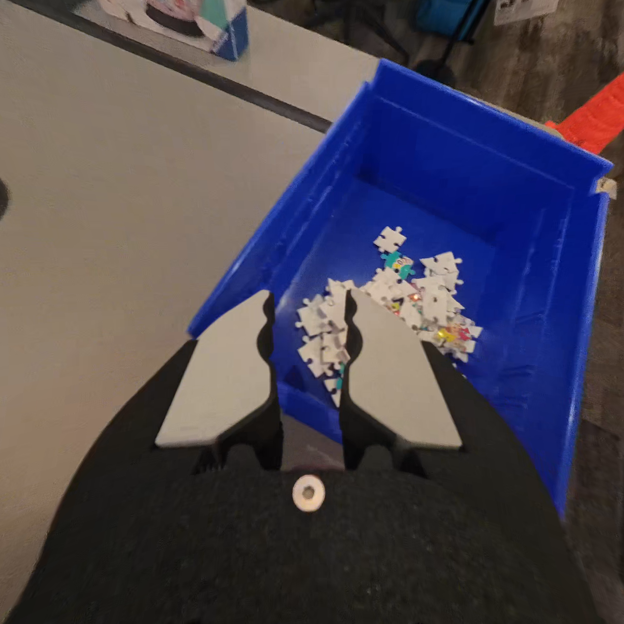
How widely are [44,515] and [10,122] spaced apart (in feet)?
1.31

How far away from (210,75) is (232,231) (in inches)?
9.45

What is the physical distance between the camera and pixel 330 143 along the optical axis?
0.653 feet

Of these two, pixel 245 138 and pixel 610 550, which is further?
pixel 610 550

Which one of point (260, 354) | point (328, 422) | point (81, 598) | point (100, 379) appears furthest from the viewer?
point (100, 379)

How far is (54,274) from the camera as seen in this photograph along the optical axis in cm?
24.6

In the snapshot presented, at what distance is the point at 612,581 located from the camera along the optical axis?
78.2cm

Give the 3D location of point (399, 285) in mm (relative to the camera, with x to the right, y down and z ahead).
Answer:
(89, -27, 267)

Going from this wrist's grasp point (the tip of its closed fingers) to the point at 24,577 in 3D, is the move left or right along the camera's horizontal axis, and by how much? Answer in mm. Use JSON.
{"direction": "left", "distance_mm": 197}

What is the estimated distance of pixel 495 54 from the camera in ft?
5.11

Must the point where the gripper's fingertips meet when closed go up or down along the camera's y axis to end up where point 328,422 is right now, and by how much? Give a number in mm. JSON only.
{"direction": "down", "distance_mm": 86}

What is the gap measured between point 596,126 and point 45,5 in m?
1.81

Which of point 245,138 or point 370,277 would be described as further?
point 245,138

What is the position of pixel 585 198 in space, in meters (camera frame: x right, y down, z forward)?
(0.227, -0.094, 0.218)

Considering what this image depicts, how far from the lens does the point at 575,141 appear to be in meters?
1.20

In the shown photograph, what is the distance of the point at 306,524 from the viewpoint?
0.04m

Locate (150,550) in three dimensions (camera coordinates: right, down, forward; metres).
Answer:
(-0.026, 0.038, 0.042)

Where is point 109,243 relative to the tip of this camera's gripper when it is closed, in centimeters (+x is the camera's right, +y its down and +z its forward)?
(-20.1, -5.8, 11.7)

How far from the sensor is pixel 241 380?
7.7cm

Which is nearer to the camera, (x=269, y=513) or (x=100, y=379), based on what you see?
(x=269, y=513)

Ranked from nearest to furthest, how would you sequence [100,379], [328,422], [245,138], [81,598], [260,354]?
[81,598]
[260,354]
[328,422]
[100,379]
[245,138]

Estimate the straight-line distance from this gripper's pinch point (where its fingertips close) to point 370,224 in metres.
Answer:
0.19

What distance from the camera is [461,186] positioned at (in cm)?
27.9

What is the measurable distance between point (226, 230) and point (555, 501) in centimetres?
31.8

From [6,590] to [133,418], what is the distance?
0.829ft

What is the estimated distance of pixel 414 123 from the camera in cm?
25.2

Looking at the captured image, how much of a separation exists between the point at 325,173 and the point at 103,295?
231mm
